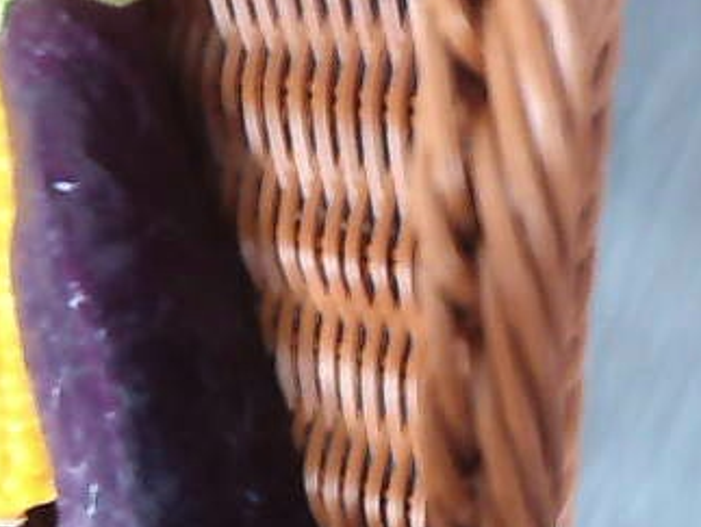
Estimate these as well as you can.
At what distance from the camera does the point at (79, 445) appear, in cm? Roughly 15.6 cm.
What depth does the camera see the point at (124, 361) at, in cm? Roughly 15.5 cm.
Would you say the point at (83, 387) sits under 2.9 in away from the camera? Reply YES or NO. NO.
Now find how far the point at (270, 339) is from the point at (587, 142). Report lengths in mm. Roughly 99 mm.
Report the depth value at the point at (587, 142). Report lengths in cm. Roughly 8.8 cm.
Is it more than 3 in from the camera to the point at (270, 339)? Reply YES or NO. YES.
